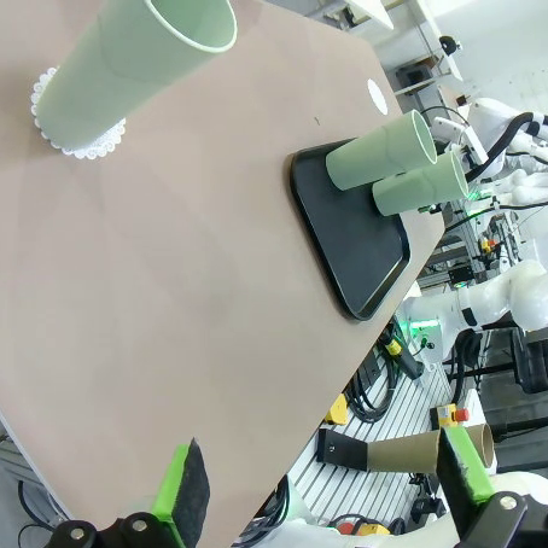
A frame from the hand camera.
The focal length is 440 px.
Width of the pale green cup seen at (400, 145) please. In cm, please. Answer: It measures about 6.7 centimeters.
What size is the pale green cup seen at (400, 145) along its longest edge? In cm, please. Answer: Probably 16.9 centimeters.
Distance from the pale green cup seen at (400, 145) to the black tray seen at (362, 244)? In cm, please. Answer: Estimated: 18.6 centimeters.
